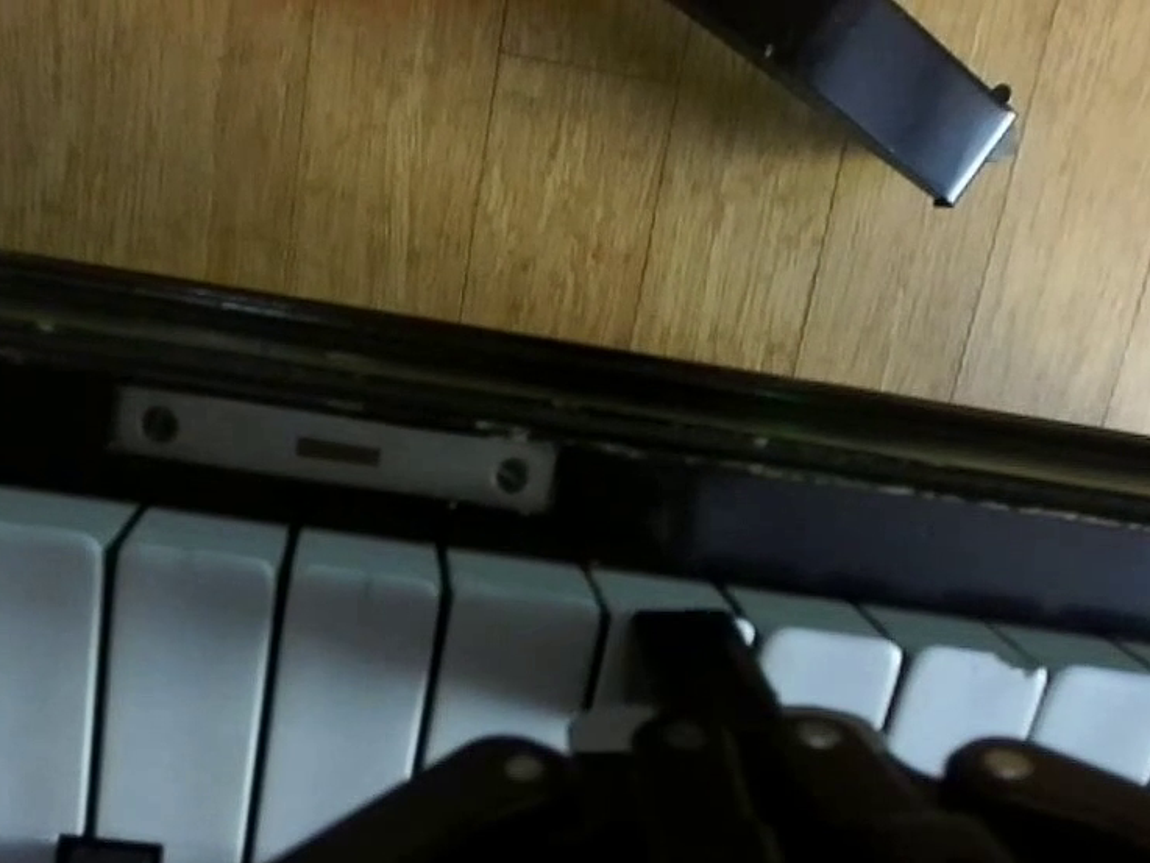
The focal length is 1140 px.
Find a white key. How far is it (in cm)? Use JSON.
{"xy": [660, 595], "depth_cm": 17.9}
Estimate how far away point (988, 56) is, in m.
0.84
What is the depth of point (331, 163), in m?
0.85
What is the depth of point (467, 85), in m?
0.83
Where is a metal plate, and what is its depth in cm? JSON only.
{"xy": [337, 450], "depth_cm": 17.9}
